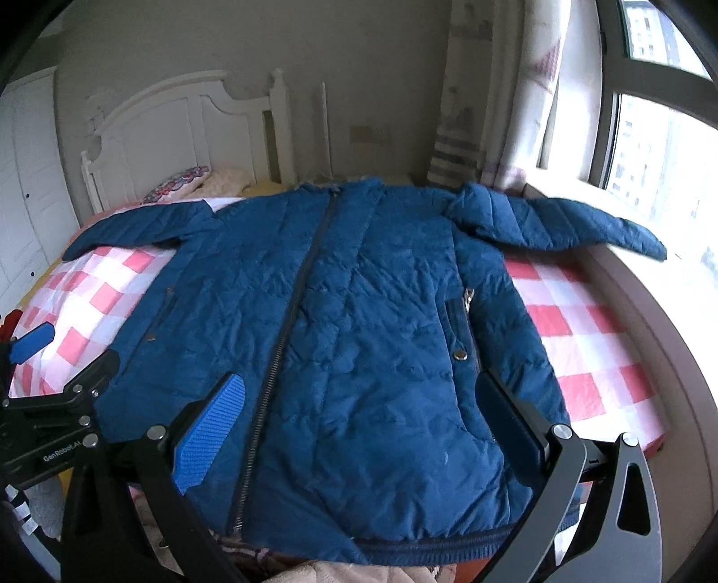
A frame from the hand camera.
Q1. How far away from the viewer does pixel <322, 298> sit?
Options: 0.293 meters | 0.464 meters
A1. 0.293 meters

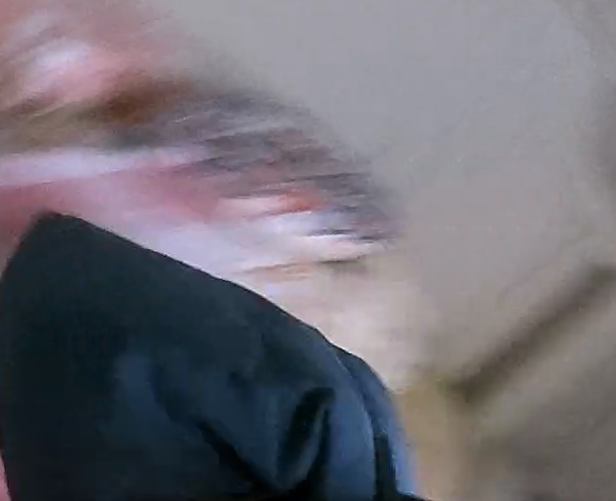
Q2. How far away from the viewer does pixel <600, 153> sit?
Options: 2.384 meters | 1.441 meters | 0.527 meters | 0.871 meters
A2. 0.871 meters

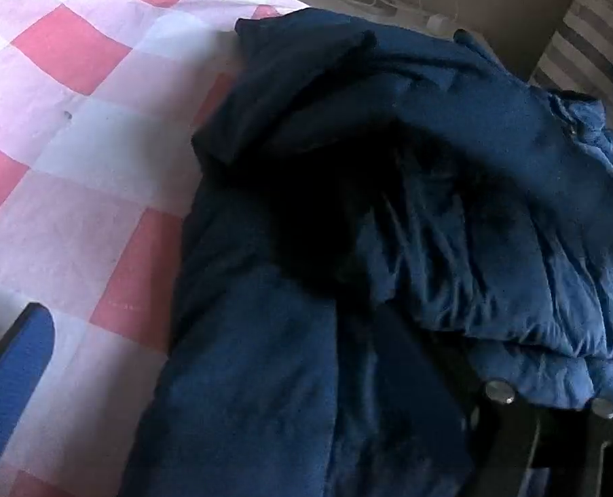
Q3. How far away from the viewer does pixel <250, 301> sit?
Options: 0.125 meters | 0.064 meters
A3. 0.125 meters

